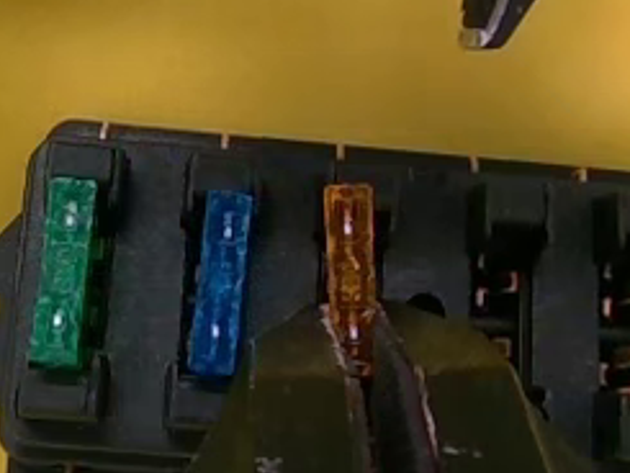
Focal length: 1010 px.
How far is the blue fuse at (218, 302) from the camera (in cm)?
11.7
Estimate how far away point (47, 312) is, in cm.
11.2
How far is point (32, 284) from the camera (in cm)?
11.5
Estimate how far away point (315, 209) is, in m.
0.123
